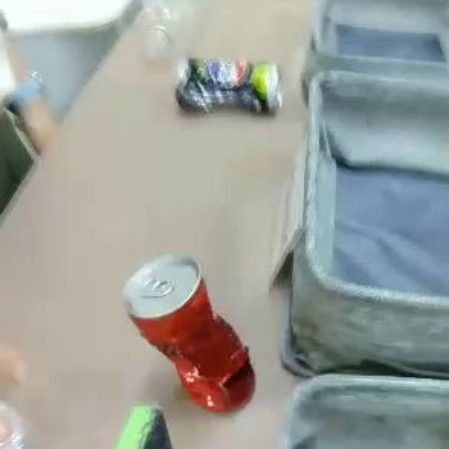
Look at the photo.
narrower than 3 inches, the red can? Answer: yes
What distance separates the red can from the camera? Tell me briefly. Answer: Around 13.1 inches.
